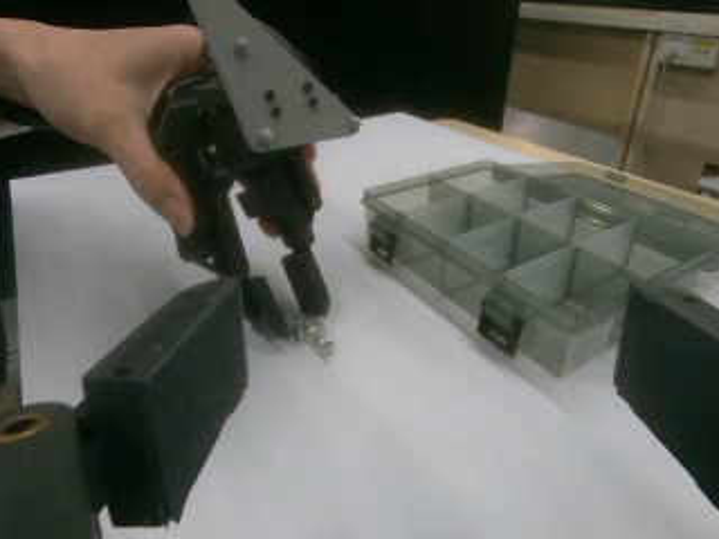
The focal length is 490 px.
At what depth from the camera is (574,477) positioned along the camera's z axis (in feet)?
0.663

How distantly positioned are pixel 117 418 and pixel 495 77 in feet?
4.171

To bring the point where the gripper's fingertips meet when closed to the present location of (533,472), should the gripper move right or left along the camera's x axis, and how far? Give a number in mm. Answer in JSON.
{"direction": "right", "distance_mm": 60}

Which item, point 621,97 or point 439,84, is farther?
point 621,97

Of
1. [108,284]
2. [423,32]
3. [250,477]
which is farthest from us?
[423,32]

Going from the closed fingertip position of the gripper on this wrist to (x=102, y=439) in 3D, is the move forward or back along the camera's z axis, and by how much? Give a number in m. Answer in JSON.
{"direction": "back", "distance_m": 0.047}

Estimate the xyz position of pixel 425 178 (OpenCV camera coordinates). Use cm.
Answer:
(5.3, -7.2, 38.6)

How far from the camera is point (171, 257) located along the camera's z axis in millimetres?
373

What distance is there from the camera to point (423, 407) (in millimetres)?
240

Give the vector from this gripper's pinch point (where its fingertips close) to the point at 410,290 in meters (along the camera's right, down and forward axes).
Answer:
(0.019, 0.006, 0.214)

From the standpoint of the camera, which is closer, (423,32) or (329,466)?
(329,466)

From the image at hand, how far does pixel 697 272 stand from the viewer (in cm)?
28.2

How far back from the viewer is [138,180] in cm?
22.7

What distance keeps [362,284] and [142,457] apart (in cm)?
27.1

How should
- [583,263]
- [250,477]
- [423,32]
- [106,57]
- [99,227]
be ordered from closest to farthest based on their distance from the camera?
[250,477]
[106,57]
[583,263]
[99,227]
[423,32]

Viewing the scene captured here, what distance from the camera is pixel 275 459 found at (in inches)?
8.58

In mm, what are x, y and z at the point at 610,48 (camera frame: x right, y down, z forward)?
(639, -564, 1204)

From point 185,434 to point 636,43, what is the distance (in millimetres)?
1408

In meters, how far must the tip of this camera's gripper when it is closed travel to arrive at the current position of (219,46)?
0.141

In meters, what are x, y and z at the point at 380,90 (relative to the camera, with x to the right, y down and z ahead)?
(0.048, -0.385, 1.049)

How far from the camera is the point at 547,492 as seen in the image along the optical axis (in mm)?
197

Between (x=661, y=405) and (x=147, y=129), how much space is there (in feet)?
0.771

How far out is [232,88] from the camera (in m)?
0.193

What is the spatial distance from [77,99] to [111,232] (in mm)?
199

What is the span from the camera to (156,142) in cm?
23.4

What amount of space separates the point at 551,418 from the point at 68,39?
0.968 ft

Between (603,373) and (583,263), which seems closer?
(603,373)
